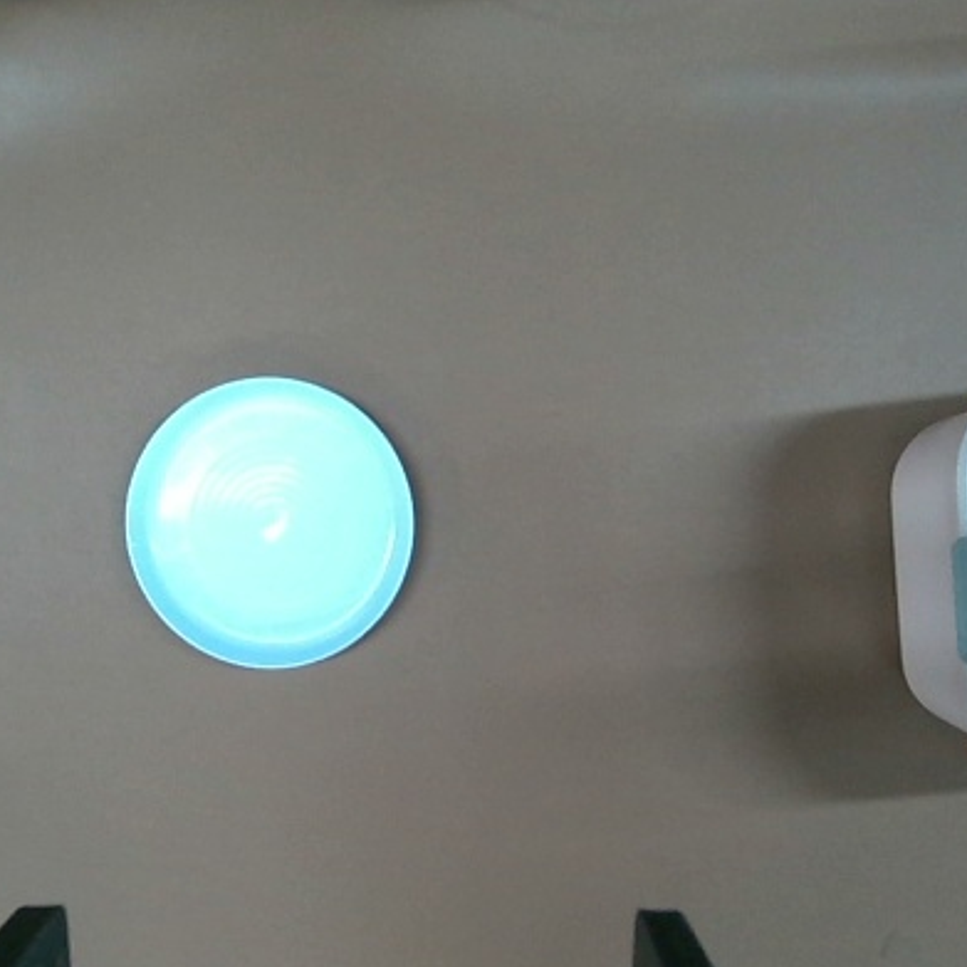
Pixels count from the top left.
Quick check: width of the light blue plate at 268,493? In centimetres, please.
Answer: 18.3 cm
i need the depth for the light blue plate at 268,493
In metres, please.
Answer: 0.621 m
